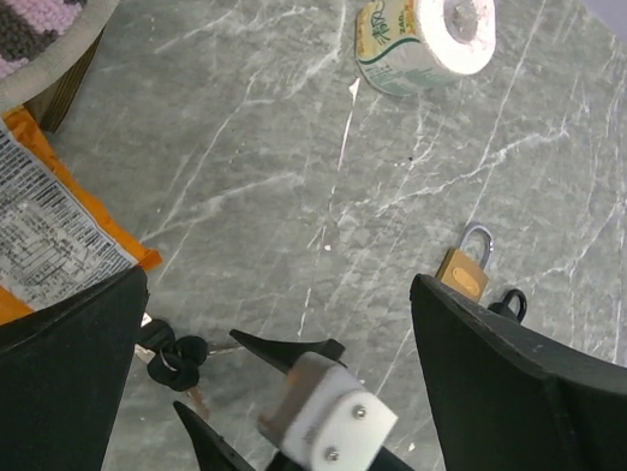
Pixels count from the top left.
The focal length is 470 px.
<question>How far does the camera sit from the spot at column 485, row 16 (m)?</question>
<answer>The camera is 0.432 metres from the spot at column 485, row 16.</answer>
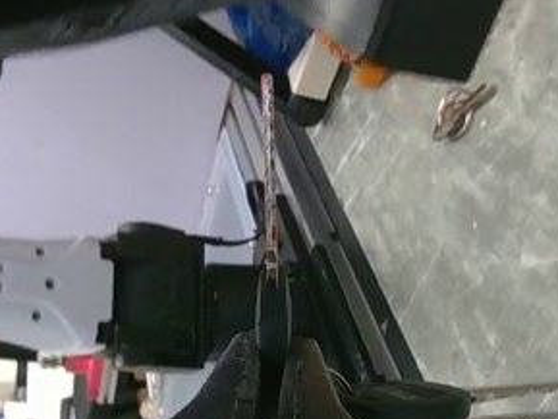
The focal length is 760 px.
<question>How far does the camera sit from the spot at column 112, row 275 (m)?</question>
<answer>The camera is 0.439 metres from the spot at column 112, row 275.</answer>
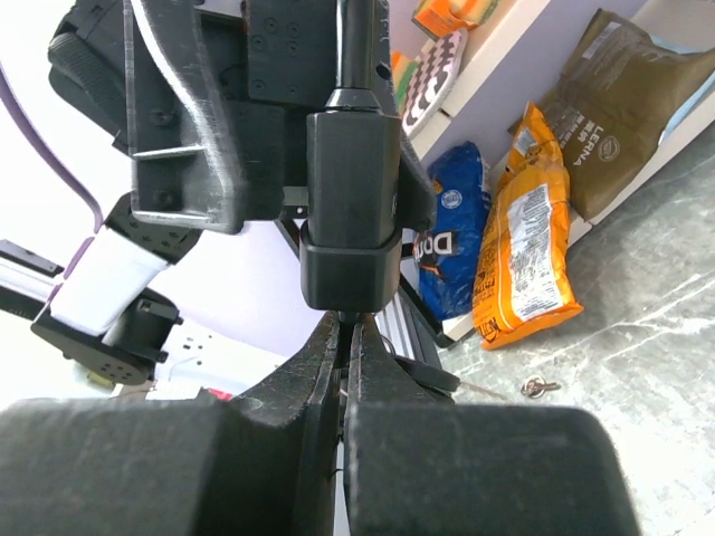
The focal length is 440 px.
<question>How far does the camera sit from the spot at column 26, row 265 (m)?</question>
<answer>The camera is 0.649 metres from the spot at column 26, row 265.</answer>
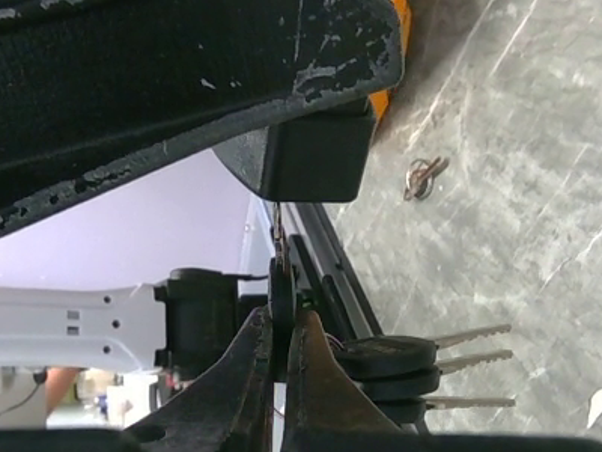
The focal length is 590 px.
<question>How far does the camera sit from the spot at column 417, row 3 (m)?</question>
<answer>The camera is 0.361 metres from the spot at column 417, row 3.</answer>
